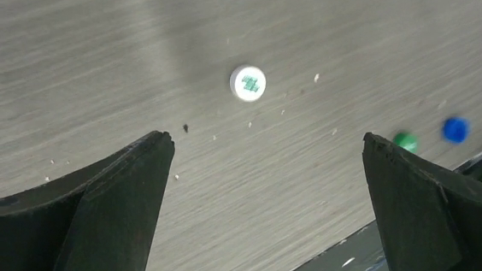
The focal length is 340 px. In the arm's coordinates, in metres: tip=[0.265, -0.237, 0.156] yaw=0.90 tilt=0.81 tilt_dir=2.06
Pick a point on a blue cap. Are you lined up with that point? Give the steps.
Blue cap: pixel (456, 127)
Going straight down, the gripper lands at: (199, 96)
Error right in the picture ≈ 0.316 m
Error up in the picture ≈ -0.056 m
Picture right, in the arm's axes = (cos(yaw), sin(yaw)) = (cos(0.90), sin(0.90)) = (0.622, 0.783)
Picture up, in the arm's axes = (-sin(yaw), cos(yaw)) = (-0.783, 0.622)
Move = error right · picture right + error up · picture up = 0.316 · (0.622, 0.783) + (-0.056) · (-0.783, 0.622) = (0.240, 0.213) m
Goal = tip + move = (0.265, -0.237) + (0.240, 0.213) = (0.505, -0.024) m
Length of the move = √(0.240² + 0.213²) = 0.321 m
Lined up (within 0.02 m)? 0.321 ≥ 0.02, so no
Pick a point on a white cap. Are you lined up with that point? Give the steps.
White cap: pixel (248, 80)
Going straight down, the gripper lands at: (199, 96)
Error right in the picture ≈ 0.040 m
Error up in the picture ≈ 0.014 m
Picture right, in the arm's axes = (cos(yaw), sin(yaw)) = (cos(0.90), sin(0.90)) = (0.622, 0.783)
Picture up, in the arm's axes = (-sin(yaw), cos(yaw)) = (-0.783, 0.622)
Move = error right · picture right + error up · picture up = 0.040 · (0.622, 0.783) + 0.014 · (-0.783, 0.622) = (0.014, 0.040) m
Goal = tip + move = (0.265, -0.237) + (0.014, 0.040) = (0.279, -0.197) m
Length of the move = √(0.014² + 0.040²) = 0.042 m
Lined up (within 0.02 m)? 0.042 ≥ 0.02, so no
